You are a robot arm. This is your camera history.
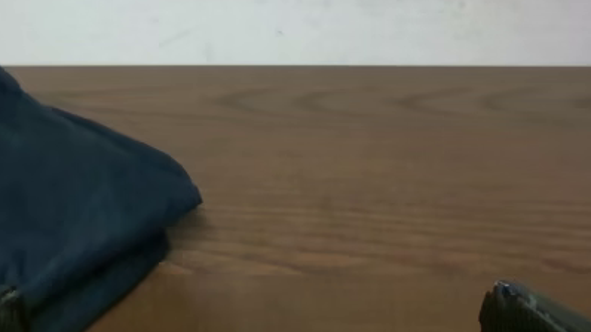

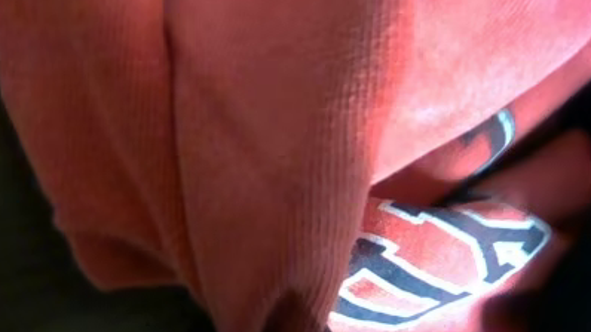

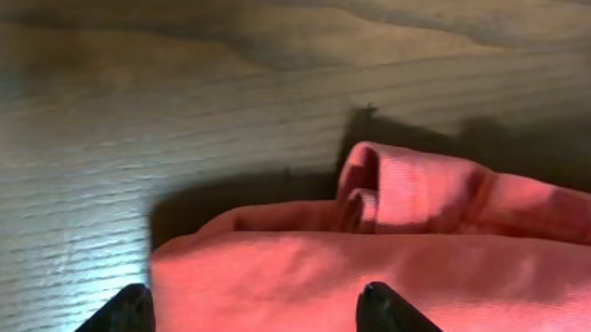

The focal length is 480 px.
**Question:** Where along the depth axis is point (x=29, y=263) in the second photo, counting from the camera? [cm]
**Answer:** 7.7

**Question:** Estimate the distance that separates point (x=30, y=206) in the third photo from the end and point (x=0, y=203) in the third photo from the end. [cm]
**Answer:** 2.2

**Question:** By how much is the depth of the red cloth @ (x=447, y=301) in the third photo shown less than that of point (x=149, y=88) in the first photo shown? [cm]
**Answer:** 39.8

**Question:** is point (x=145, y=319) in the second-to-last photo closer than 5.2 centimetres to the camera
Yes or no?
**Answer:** no

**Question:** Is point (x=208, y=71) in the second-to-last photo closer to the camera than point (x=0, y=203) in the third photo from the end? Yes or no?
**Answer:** yes

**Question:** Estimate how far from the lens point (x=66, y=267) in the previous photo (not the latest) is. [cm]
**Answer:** 8.1

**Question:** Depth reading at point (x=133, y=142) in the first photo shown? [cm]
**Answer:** 31.5

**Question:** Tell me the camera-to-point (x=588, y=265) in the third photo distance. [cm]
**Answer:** 16.6

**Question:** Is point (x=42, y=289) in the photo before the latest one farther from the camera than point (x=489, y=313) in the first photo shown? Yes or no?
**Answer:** no

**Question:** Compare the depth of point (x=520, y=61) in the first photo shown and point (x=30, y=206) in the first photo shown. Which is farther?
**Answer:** point (x=520, y=61) in the first photo shown

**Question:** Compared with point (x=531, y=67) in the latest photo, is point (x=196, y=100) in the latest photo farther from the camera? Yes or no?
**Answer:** no

